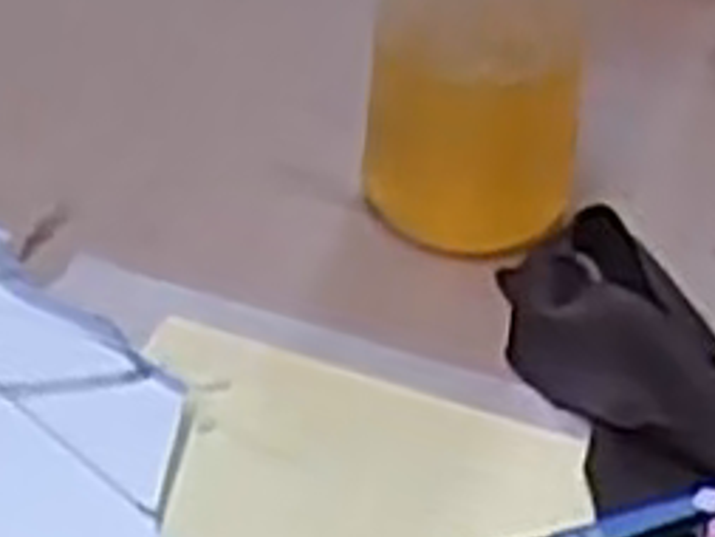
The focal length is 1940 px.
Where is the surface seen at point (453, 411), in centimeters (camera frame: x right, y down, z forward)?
(2.0, 3.0, 41.5)

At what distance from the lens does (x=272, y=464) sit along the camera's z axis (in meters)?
0.394

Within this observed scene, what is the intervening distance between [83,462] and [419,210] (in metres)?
0.106

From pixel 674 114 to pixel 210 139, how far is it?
0.395ft

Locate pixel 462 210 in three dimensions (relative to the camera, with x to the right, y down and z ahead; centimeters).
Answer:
(2.4, -1.4, 45.1)

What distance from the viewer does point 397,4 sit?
1.390 feet

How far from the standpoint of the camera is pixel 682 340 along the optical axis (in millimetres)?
411

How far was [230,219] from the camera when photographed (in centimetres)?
46.4

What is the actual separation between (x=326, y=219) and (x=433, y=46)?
60 mm

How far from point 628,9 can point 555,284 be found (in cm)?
14.6

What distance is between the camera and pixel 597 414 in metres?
0.408

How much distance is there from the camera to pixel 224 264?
44.9 cm

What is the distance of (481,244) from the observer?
0.456 m

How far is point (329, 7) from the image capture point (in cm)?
53.4

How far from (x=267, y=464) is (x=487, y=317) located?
70 millimetres

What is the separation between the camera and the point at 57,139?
48.9 centimetres

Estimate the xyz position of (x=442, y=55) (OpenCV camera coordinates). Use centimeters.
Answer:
(1.9, -4.7, 42.4)

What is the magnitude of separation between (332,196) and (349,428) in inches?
3.18
